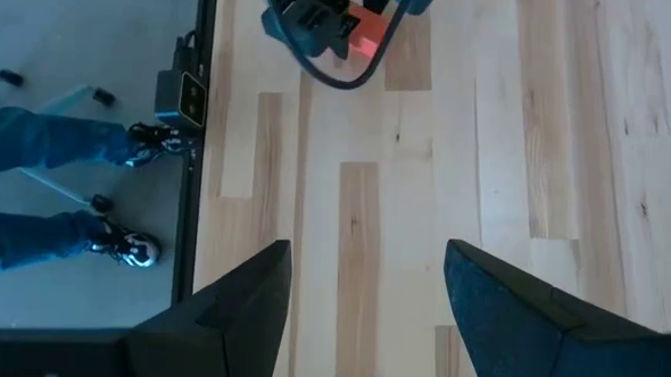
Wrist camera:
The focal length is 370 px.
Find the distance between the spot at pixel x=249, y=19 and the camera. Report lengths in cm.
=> About 40.7 cm
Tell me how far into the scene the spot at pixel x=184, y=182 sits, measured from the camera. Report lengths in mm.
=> About 381 mm
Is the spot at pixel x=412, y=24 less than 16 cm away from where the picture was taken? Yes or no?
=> No
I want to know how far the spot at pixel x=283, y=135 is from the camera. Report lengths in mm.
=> About 379 mm
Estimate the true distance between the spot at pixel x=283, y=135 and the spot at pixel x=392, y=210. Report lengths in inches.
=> About 5.3 in
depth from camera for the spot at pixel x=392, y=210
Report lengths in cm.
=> About 35.5 cm
